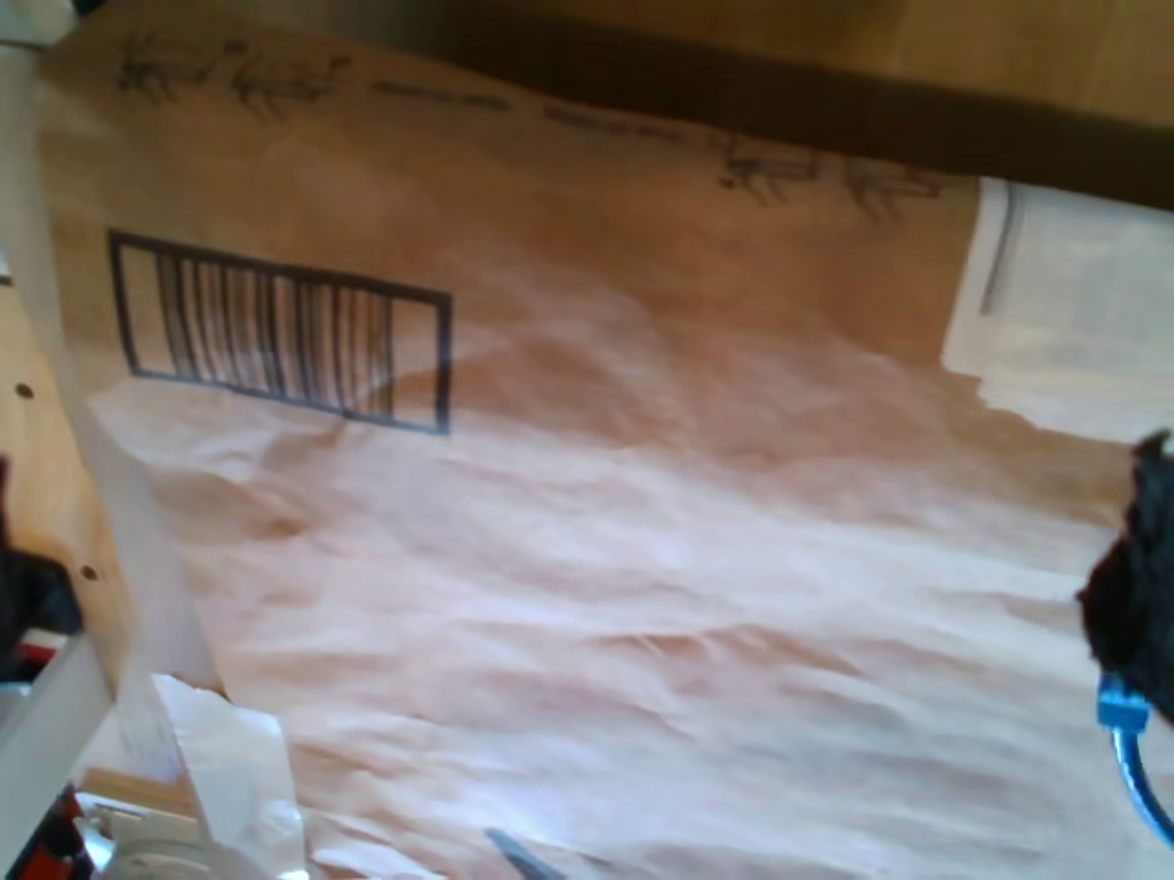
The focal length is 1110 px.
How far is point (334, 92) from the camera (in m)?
0.219
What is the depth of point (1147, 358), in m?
0.213
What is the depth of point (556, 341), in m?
0.231
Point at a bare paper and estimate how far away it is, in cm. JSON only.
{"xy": [600, 527], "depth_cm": 28.1}
